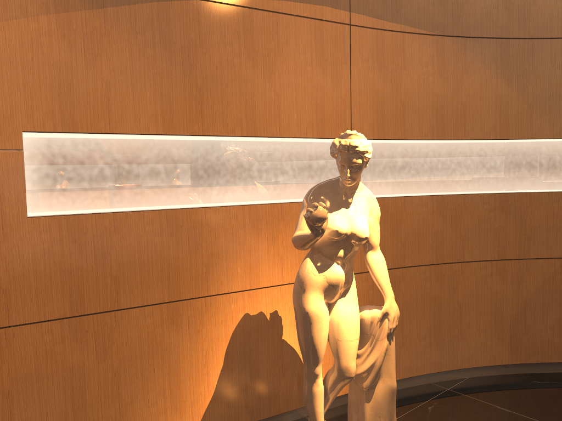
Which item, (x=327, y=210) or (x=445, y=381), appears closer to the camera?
(x=327, y=210)

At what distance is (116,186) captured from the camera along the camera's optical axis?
2516 mm

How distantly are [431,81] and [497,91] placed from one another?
546 mm

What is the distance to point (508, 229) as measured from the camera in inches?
147

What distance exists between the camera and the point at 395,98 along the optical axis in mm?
3406

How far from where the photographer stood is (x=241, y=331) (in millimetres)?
2925

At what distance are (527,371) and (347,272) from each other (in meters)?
2.32

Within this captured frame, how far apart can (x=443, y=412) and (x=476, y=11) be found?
9.35ft

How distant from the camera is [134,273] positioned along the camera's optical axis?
8.47 ft

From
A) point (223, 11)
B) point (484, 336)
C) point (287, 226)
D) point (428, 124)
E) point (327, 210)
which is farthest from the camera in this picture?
point (484, 336)

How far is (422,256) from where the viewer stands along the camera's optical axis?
3.57m

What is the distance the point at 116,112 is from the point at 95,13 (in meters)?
0.49

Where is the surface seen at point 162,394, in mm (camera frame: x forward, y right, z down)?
(2699, -656, 1021)

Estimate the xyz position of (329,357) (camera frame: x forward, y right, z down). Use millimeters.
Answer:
(3266, 322, 989)

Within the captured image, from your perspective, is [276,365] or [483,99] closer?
[276,365]

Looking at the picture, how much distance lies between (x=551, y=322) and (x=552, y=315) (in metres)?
0.05

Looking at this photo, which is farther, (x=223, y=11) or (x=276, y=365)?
(x=276, y=365)

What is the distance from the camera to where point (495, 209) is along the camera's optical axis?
12.1ft

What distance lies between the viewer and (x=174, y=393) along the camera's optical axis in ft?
8.97

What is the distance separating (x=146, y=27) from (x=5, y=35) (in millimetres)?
661

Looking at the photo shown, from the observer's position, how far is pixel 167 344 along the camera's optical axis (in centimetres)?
270

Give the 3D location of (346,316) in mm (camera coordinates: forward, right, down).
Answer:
(2524, 337, 548)

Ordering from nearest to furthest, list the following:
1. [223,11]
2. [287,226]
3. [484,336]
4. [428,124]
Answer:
[223,11] → [287,226] → [428,124] → [484,336]
